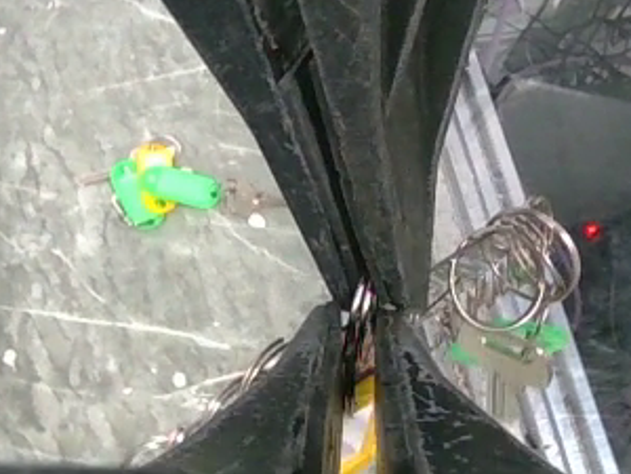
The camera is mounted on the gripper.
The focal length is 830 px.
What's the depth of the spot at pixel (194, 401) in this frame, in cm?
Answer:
46.5 cm
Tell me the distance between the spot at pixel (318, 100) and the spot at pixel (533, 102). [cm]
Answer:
47.6 cm
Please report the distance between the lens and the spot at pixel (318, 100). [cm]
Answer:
12.9 cm
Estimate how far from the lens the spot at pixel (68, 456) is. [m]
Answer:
0.450 m
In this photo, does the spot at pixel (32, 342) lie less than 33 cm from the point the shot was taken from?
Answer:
nope
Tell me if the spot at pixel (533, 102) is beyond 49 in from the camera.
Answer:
nope
